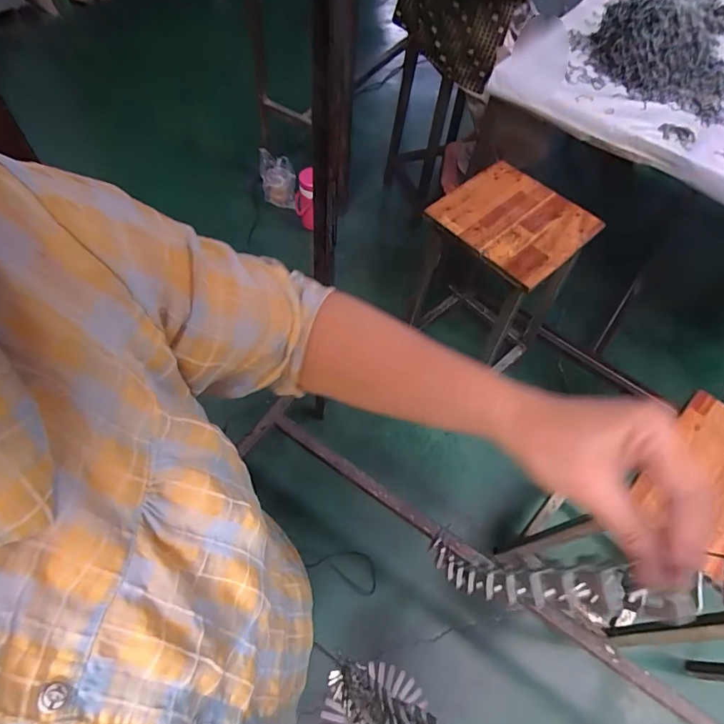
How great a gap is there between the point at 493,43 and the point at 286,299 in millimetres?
1334

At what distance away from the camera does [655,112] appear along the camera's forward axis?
1027 mm

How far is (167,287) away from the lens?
240 mm

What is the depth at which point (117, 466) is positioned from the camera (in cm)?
21.1

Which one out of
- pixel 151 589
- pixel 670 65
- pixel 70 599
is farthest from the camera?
pixel 670 65

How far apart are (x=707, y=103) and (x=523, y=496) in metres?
1.050

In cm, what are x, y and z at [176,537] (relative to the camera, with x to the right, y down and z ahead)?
(-9.6, 9.1, 24.0)

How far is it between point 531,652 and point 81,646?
1.374 m

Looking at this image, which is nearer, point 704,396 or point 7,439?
point 7,439

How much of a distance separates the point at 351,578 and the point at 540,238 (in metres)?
0.963

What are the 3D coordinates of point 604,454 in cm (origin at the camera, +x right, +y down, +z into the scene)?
(12.7, 4.9, 24.1)

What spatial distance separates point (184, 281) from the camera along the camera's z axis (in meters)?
0.250

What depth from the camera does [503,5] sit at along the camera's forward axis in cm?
123.4

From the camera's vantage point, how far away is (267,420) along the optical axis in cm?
106.2

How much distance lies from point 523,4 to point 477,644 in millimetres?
1726

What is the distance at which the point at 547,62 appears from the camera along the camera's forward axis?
1.026 m

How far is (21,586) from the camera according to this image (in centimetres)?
17.8

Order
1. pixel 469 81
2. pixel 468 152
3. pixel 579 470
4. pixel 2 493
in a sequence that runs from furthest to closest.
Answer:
pixel 468 152 → pixel 469 81 → pixel 579 470 → pixel 2 493

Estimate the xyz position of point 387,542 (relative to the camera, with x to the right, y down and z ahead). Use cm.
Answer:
(6.9, 48.6, 123.8)

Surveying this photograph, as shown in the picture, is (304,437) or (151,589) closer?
(151,589)

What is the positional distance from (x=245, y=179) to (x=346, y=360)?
6.148 ft

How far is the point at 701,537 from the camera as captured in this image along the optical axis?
0.705 feet

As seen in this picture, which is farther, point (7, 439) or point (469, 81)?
point (469, 81)
